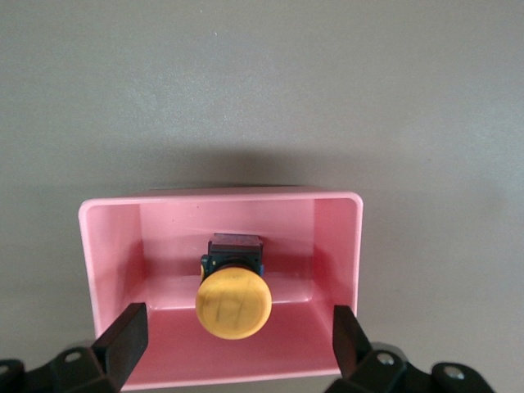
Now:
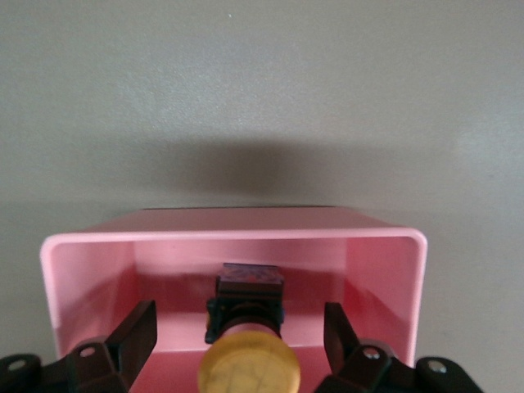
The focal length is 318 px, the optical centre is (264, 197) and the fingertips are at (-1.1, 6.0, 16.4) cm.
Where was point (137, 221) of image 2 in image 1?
[146, 195]
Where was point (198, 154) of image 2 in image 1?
[192, 145]
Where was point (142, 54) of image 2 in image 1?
[145, 64]
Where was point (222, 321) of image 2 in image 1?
[213, 270]
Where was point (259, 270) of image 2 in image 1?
[243, 237]
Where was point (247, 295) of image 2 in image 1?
[233, 253]
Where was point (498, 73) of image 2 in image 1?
[430, 77]
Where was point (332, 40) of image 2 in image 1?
[298, 52]
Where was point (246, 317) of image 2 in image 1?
[231, 264]
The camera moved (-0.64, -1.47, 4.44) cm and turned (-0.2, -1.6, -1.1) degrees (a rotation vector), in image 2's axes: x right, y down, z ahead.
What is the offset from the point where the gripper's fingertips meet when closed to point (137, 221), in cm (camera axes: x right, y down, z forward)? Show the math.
Same point in image 1: (146, 195)
Lens distortion: small
Without the rotation = (146, 195) rotated by (0.2, 1.6, 1.1) degrees = (156, 192)
Parallax in y = 192 - 221 = -29 px
Pixels from centre = 192 - 197 = -5 px
Depth = (focal length * move down - pixels from centre * move ahead) / parallax = (318 * (-1.47) - (-5) * 4.44) / (-29) = (-467.46 - (-22.2)) / (-29) = -445.26 / (-29) = 15.4 cm
Right of the camera = (x - centre x) * depth / focal length = (137 - 264) * 15.4 / 318 = -6.2 cm
Down from the camera = (y - centre y) * depth / focal length = (221 - 197) * 15.4 / 318 = 1.2 cm
Offset = (right, down, depth) - fingertips = (-6.2, 1.2, 15.4) - (-1.1, 6.0, 16.4) = (-5.1, -4.8, -1.0) cm
Between the fingers? no
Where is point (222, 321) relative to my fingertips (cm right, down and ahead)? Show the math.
Same point in image 1: (213, 270)
Lens distortion: small
Without the rotation = (213, 270) rotated by (0.2, 1.6, 1.1) degrees = (221, 268)
Parallax in y = 268 - 321 = -53 px
Pixels from centre = 268 - 197 = 71 px
Depth = (focal length * move down - pixels from centre * move ahead) / parallax = (318 * (-1.47) - 71 * 4.44) / (-53) = (-467.46 - 315.24) / (-53) = -782.7 / (-53) = 14.8 cm
Right of the camera = (x - centre x) * depth / focal length = (222 - 264) * 14.8 / 318 = -2.0 cm
Down from the camera = (y - centre y) * depth / focal length = (321 - 197) * 14.8 / 318 = 5.8 cm
Offset = (right, down, depth) - fingertips = (-2.0, 5.8, 14.8) - (-1.1, 6.0, 16.4) = (-0.9, -0.2, -1.6) cm
Between the fingers? yes
